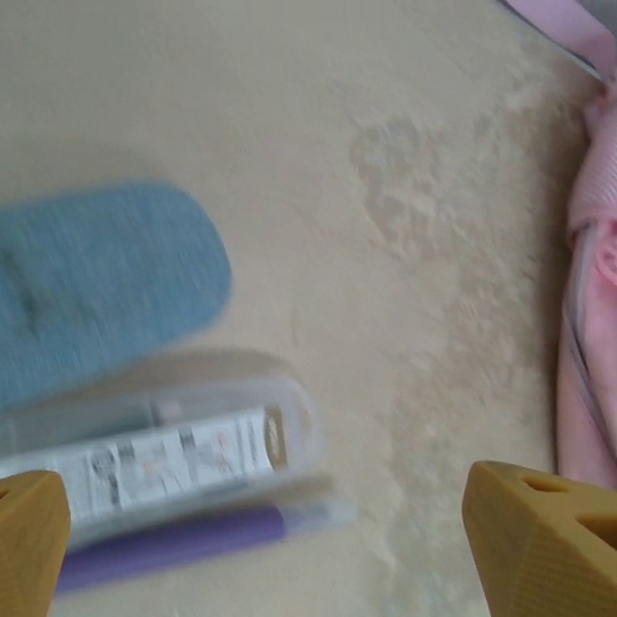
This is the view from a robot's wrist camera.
In a coordinate system for this image where y increases upward, would the purple pen near [179, 543] get a lower y value than the blue pouch near [18, 309]? Answer: Yes.
Looking at a see-through print of this image from behind, is the blue pouch near [18, 309] to the left or right of the purple pen near [179, 543]? Answer: Right.
A point further along the ray from the blue pouch near [18, 309] past the purple pen near [179, 543] lies on which side of the purple pen near [179, 543], right or left? Answer: Right.
With a dark bar growing down from the image's top, would the purple pen near [179, 543] stay uncovered longer than the blue pouch near [18, 309]? Answer: Yes.
